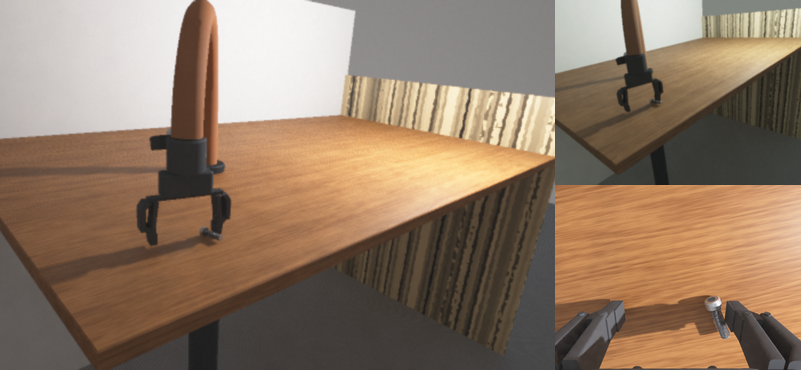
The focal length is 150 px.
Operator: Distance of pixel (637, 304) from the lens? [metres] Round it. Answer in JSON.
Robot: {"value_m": 0.15}
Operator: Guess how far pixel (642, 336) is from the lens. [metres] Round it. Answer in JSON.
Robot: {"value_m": 0.16}
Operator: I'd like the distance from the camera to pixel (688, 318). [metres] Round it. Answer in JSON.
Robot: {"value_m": 0.16}
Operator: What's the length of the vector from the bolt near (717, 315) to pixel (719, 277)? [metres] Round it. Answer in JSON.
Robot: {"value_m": 0.04}
